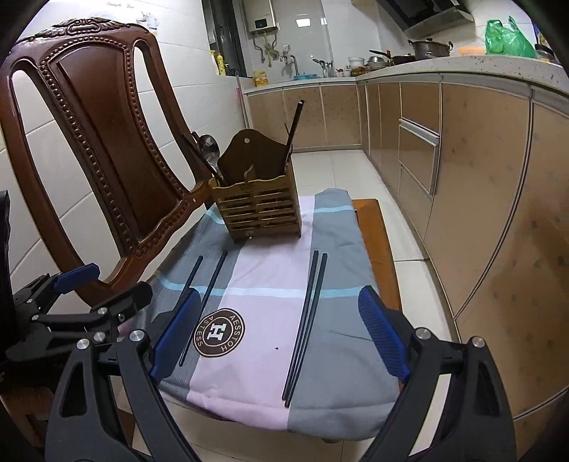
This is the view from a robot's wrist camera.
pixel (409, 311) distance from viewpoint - 64.9 centimetres
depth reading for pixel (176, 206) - 41.1 centimetres
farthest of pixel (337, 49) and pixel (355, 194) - pixel (337, 49)
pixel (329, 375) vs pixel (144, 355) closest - pixel (144, 355)
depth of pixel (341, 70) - 173.1 centimetres
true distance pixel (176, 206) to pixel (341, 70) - 222.9 centimetres
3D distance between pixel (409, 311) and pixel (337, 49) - 239.9 centimetres
